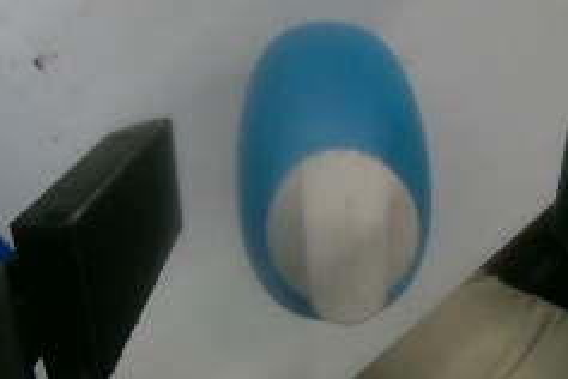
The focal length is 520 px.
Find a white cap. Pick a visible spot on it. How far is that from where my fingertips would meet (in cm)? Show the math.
Where the fingertips would meet: at (361, 166), depth ≈ 11.4 cm
White cap: at (343, 221), depth ≈ 10.5 cm
Forward = object depth - fingertip depth = 10.5 - 11.4 = -0.9 cm
Right of the fingertips ≈ -0.4 cm
Down from the fingertips ≈ 1.1 cm
Total distance = √(forward² + right² + down²) = √((-0.9)² + (-0.4)² + 1.1²) = 1.5 cm
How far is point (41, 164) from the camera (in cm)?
29.3
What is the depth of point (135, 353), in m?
0.30
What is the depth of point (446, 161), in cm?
30.0
